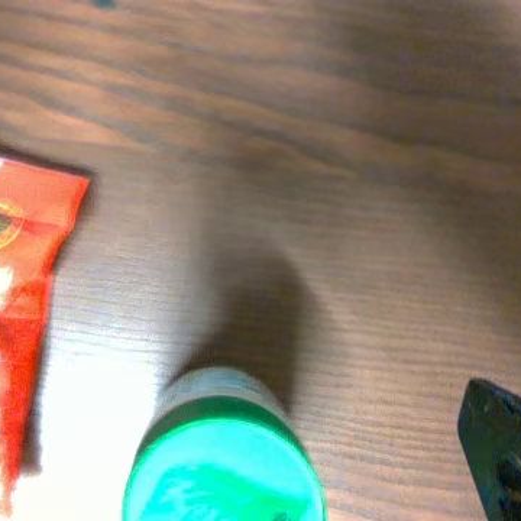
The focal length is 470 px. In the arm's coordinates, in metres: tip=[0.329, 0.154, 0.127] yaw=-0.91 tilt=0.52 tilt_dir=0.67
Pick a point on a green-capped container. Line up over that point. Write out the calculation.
Green-capped container: pixel (222, 463)
Going straight down, the gripper lands at: (211, 355)
Offset right in the picture ~ 0.004 m
Offset up in the picture ~ -0.023 m
Picture right, in the arm's axes = (cos(yaw), sin(yaw)) = (cos(-0.91), sin(-0.91)) = (0.614, -0.790)
Picture up, in the arm's axes = (-sin(yaw), cos(yaw)) = (0.790, 0.614)
Move = offset right * picture right + offset up * picture up = 0.004 * (0.614, -0.790) + (-0.023) * (0.790, 0.614) = (-0.016, -0.017) m
New position = tip + move = (0.329, 0.154) + (-0.016, -0.017) = (0.313, 0.137) m
Distance to move = sqrt((-0.016)**2 + (-0.017)**2) = 0.023 m
Lined up to begin with (within 0.02 m)? 0.023 >= 0.02, so no
